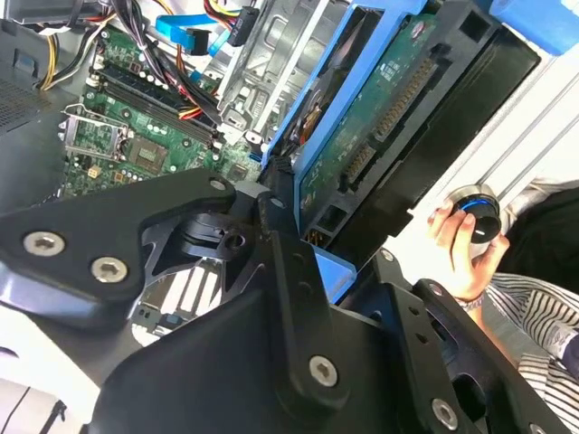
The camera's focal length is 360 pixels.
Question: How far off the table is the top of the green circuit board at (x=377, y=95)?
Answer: Roughly 32.3 cm.

